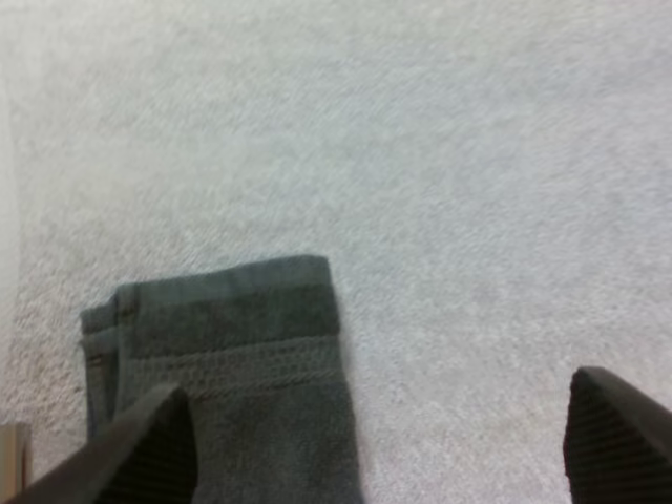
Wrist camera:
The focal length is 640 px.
So which is further, pixel <582, 413> or pixel <197, 240>?

pixel <197, 240>

depth from camera for pixel <103, 260>
Use cm.

39.4

How much distance separates the camera from pixel <76, 415>, in cm?

36.8

how far away is pixel <524, 210> from the camera in this shot
Use cm.

40.2

Give the depth of pixel <648, 209> relative to the camera. Use cm.

40.1

